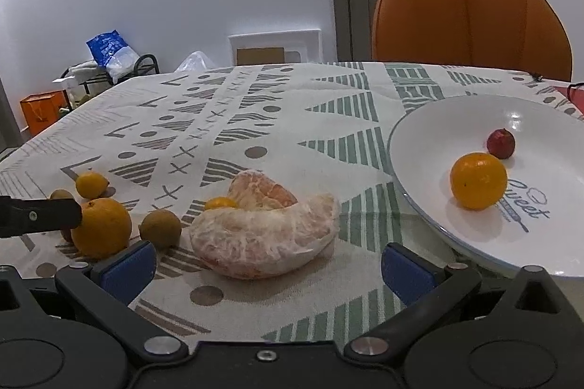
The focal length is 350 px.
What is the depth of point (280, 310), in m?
0.169
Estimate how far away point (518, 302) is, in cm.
6.3
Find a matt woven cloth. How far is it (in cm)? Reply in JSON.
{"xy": [285, 112], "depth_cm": 36.6}
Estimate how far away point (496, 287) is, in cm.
7.3
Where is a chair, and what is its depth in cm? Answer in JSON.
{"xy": [469, 17], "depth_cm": 63.5}
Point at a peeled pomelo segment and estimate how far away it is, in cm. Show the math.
Pixel: (266, 237)
Edge pixels: (193, 250), (338, 230)
Apparent span = √((338 - 193)² + (250 - 230)²) = 146 px
Physical span ≈ 8.2 cm
Distance from the camera = focal length × physical span / apparent span = 350 × 8.2 / 146 = 19.7 cm
